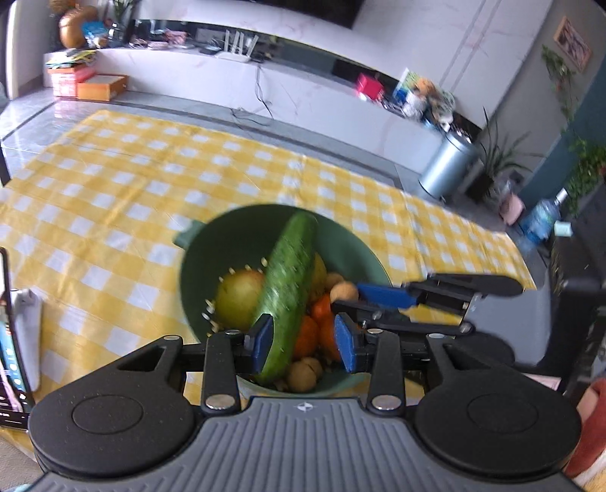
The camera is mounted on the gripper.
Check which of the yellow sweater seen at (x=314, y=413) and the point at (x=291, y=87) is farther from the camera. not in frame
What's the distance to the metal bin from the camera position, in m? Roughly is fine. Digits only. 1.5
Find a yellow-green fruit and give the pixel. (x=236, y=299)
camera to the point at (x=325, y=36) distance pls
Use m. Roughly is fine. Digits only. 1.4
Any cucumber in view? yes
